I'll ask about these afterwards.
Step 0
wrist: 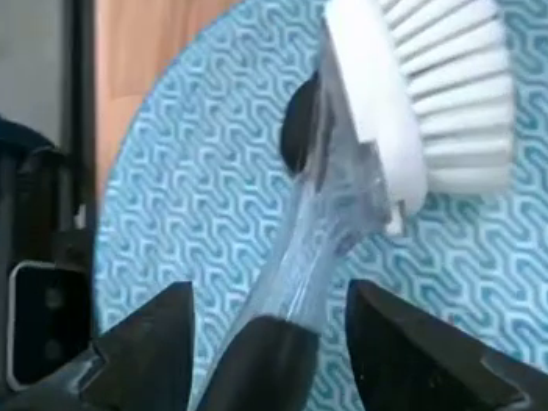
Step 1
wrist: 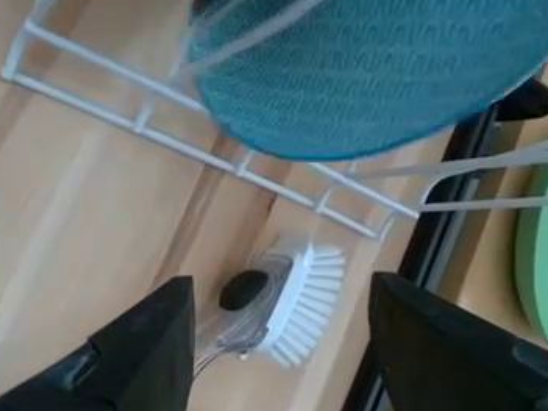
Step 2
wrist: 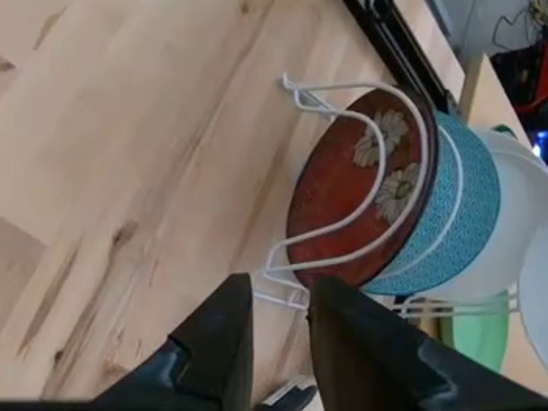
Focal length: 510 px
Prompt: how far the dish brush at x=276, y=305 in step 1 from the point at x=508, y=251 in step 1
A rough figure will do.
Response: approximately 319 millimetres

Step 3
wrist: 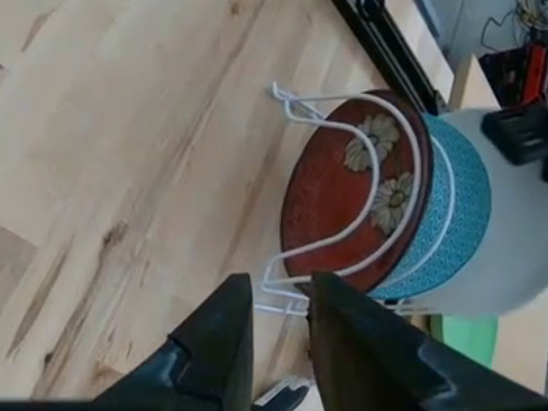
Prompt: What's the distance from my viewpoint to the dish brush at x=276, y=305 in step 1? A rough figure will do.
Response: approximately 313 millimetres

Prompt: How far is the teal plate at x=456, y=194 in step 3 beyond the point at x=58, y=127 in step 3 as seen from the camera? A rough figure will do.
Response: approximately 122 millimetres

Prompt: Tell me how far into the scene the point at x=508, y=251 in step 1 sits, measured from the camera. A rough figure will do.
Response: approximately 531 millimetres

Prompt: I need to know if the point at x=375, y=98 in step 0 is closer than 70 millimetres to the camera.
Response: no

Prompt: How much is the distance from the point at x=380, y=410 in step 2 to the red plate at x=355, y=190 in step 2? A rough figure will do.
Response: approximately 443 millimetres

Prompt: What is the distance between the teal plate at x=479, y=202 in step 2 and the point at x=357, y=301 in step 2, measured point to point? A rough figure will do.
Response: approximately 475 millimetres

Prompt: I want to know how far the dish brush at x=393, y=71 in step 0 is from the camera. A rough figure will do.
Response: approximately 144 millimetres

